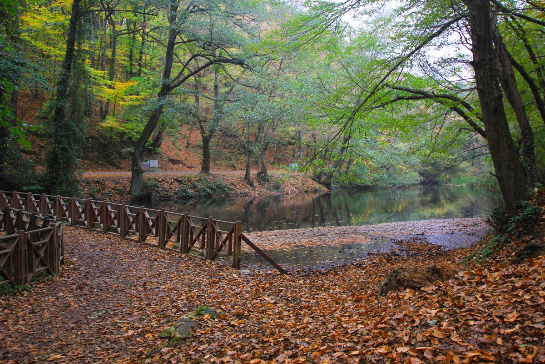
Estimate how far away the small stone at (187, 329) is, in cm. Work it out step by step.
Edges: (175, 332), (198, 327)
Actual span ≈ 34.4 cm
Apparent span = sqrt((198 - 175)^2 + (332 - 327)^2) = 24 px
Focal length ≈ 320 px
Depth = focal length * actual span / apparent span = 320 * 34.4 / 24 = 458.7 cm
